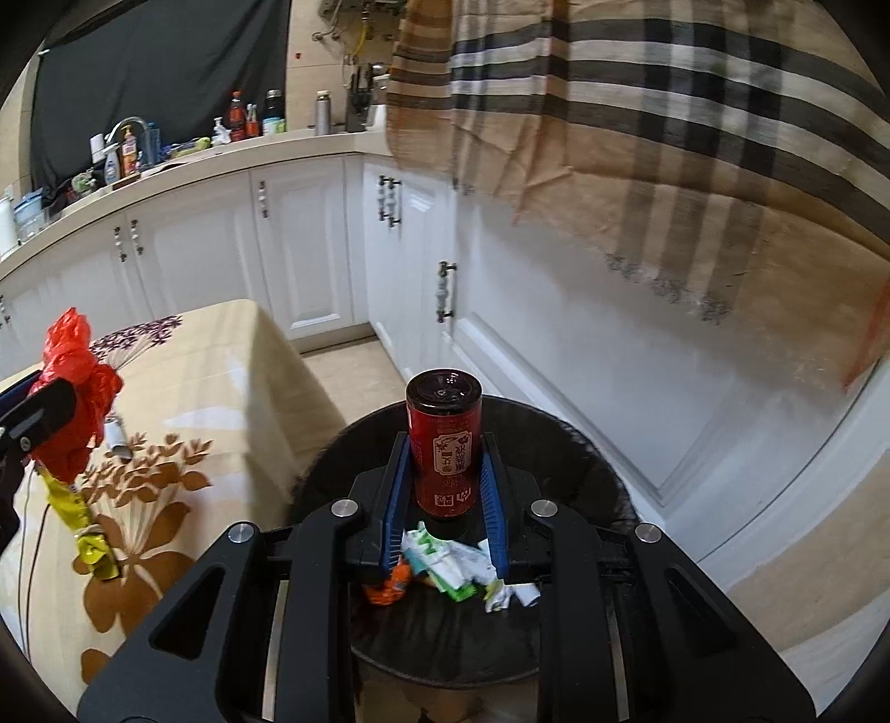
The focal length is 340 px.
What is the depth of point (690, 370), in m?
0.24
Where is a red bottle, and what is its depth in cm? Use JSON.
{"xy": [236, 111], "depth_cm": 98.8}
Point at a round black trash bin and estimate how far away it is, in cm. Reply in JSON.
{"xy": [428, 638], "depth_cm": 22.5}
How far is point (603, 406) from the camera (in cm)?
35.1
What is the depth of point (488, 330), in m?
0.54
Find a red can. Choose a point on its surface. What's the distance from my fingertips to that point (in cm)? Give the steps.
Where the fingertips would meet: pixel (449, 453), depth: about 12.9 cm
Red can: pixel (443, 397), depth: about 10.2 cm
Forward = object depth - fingertip depth = 10.2 - 12.9 = -2.7 cm
Right of the fingertips: about -0.2 cm
Down from the fingertips: about -2.5 cm
Straight-line distance = sqrt(forward^2 + right^2 + down^2) = sqrt((-2.7)^2 + (-0.2)^2 + (-2.5)^2) = 3.7 cm
